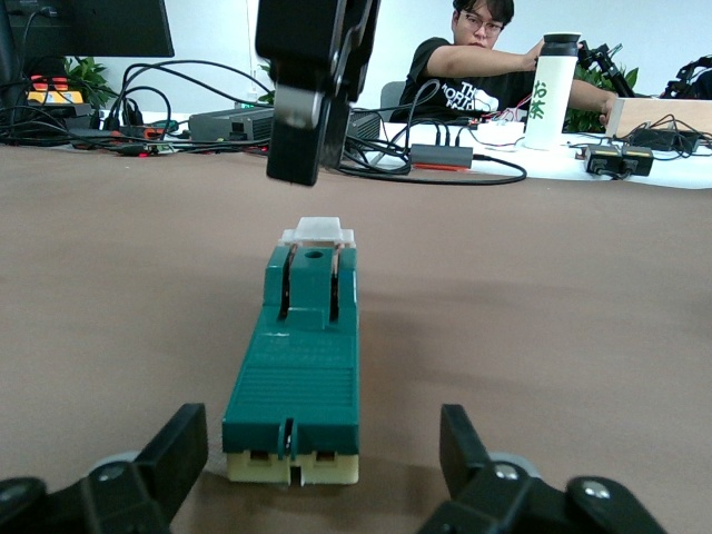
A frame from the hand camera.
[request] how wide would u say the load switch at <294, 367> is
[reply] 4.4 centimeters
